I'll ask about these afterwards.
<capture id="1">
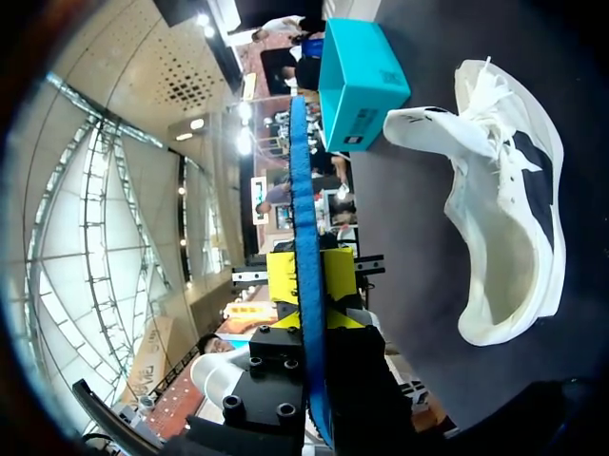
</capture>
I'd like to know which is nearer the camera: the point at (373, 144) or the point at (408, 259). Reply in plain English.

Going with the point at (408, 259).

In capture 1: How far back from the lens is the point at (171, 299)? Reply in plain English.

Roughly 160.1 inches from the viewpoint.

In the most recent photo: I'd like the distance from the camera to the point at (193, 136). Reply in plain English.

That's 186.3 inches.

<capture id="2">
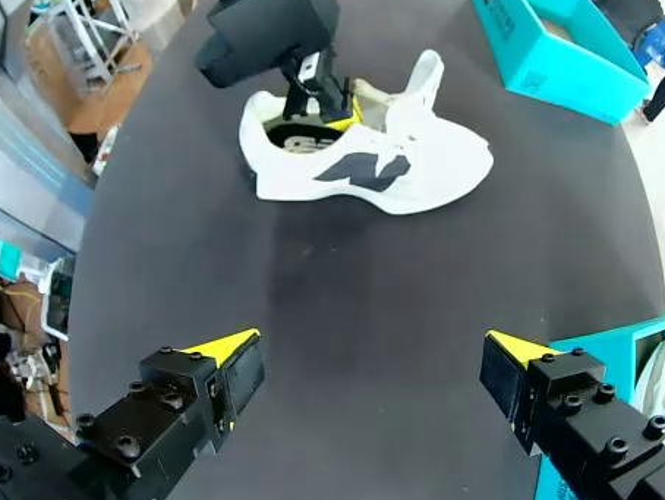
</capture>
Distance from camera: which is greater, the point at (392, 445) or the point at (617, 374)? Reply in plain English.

It's the point at (392, 445).

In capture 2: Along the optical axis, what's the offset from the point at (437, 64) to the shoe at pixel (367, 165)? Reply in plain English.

3.4 inches farther.

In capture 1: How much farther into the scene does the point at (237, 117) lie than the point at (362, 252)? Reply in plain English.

156.5 inches more distance.

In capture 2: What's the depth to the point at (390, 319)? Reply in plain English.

That's 12.6 inches.

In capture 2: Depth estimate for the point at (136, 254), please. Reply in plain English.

Roughly 13.4 inches from the viewpoint.

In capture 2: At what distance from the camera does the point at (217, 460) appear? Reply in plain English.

About 10.9 inches from the camera.

